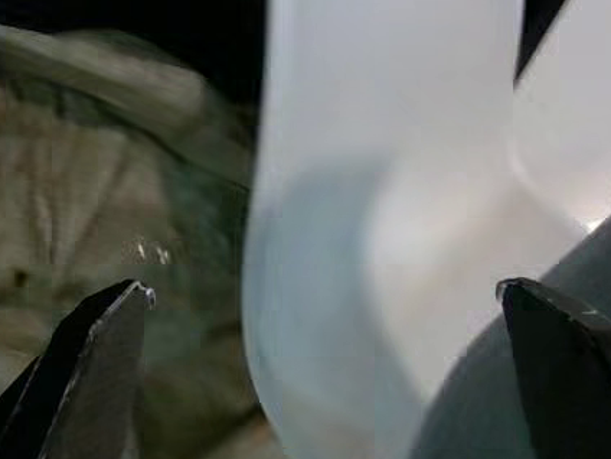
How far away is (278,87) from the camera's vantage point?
345mm

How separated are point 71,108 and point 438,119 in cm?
31.9

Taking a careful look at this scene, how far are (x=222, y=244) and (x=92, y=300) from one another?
38.3 cm

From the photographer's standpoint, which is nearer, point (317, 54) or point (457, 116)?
point (317, 54)

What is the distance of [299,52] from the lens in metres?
0.356

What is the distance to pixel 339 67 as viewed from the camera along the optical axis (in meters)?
0.411

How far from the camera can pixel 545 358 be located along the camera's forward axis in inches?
3.86

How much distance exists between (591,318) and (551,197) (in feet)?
2.140

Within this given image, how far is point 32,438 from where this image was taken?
6.9cm

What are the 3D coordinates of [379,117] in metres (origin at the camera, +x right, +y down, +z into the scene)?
(0.059, -0.090, 0.482)

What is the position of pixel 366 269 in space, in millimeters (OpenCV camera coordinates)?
(55, 35, 540)

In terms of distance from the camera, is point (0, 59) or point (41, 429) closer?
point (41, 429)

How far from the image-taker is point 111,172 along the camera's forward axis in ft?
1.457

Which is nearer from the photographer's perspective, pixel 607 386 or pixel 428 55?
pixel 607 386

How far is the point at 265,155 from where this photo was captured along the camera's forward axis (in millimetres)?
360

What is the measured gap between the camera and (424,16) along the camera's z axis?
0.478 meters

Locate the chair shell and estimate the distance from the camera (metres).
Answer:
[398,155], 0.530 metres

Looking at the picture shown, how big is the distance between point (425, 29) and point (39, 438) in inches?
18.65
